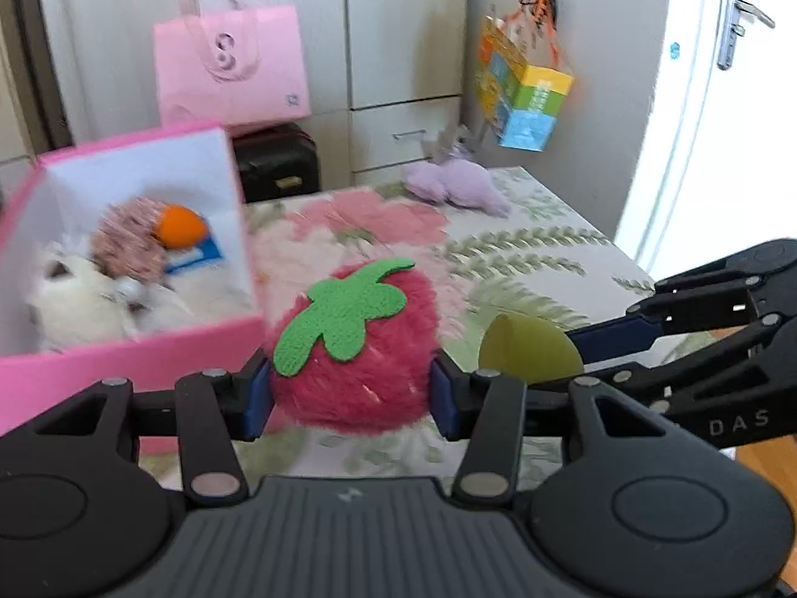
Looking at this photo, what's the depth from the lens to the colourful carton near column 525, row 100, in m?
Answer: 0.817 m
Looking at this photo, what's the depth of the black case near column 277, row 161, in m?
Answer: 0.925 m
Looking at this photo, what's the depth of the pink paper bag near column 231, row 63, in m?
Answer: 0.879 m
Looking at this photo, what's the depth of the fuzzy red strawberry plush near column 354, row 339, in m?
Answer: 0.132 m
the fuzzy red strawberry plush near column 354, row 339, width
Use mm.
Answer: 51 mm
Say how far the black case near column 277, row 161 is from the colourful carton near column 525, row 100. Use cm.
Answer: 51.7 cm
